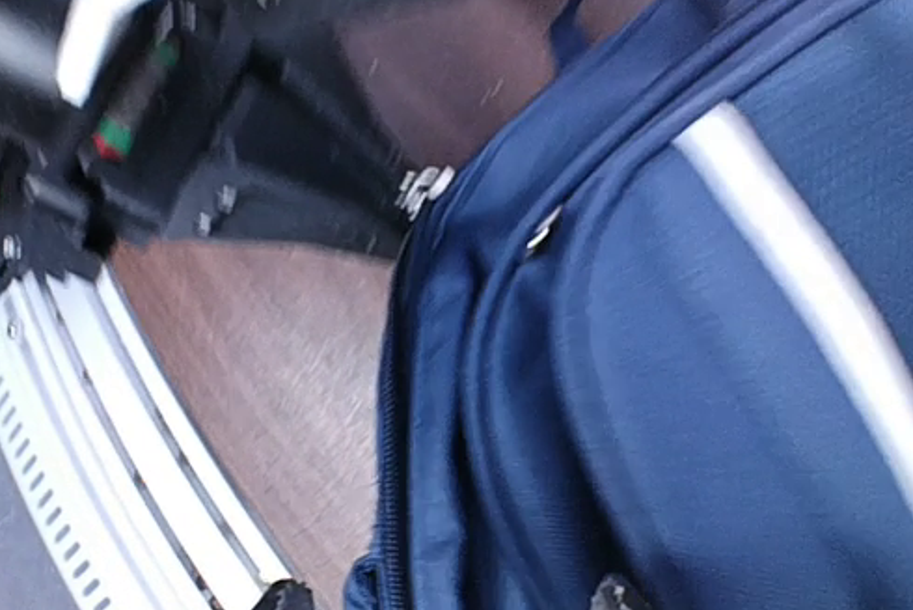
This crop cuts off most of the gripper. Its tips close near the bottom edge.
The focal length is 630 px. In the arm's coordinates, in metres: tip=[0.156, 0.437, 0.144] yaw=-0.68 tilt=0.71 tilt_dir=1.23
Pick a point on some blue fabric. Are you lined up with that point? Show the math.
Blue fabric: at (727, 387)
Where the gripper would land if it went straight down: (500, 558)
Error right in the image ~ 0.049 m
Error up in the image ~ 0.035 m
Image right, in the arm's axes = (cos(yaw), sin(yaw)) = (cos(-0.68), sin(-0.68)) = (0.778, -0.629)
Image up, in the arm's axes = (-sin(yaw), cos(yaw)) = (0.629, 0.778)
Move = error right * image right + error up * image up = 0.049 * (0.778, -0.629) + 0.035 * (0.629, 0.778) = (0.060, -0.004) m
New position = tip + move = (0.156, 0.437) + (0.060, -0.004) = (0.216, 0.433) m
Distance to move = sqrt(0.060**2 + (-0.004)**2) = 0.060 m
Lined up (within 0.02 m)? 0.060 >= 0.02, so no
